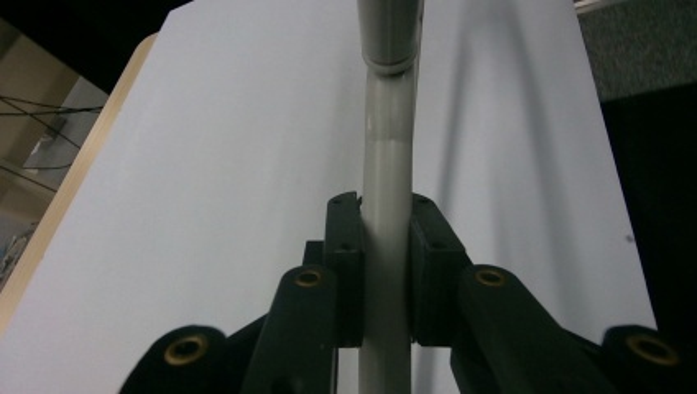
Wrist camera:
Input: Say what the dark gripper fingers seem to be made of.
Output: The gripper fingers seem to be made of black plastic with brass-coloured inserts.
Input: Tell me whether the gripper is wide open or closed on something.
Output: Closed on a pale tube
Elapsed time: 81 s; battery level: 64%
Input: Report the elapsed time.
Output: The elapsed time is 81 s.
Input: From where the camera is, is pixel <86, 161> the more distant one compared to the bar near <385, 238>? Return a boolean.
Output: true
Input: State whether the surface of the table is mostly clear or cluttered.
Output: The table surface is mostly clear.
